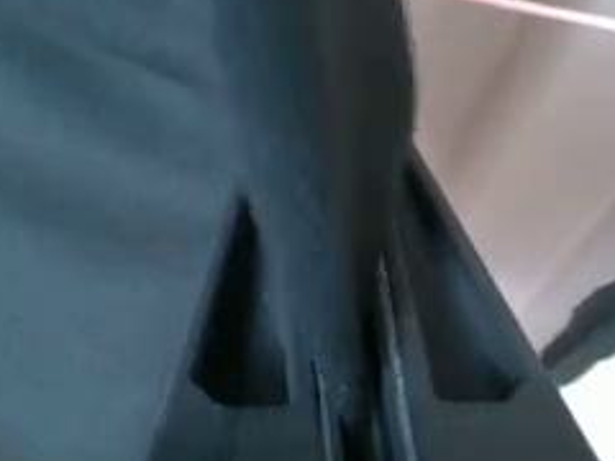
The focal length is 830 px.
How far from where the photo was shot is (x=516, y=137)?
2.846ft

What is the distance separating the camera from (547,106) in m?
0.814

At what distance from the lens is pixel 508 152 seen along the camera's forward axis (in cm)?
89.2

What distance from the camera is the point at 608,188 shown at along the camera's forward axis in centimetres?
79.9
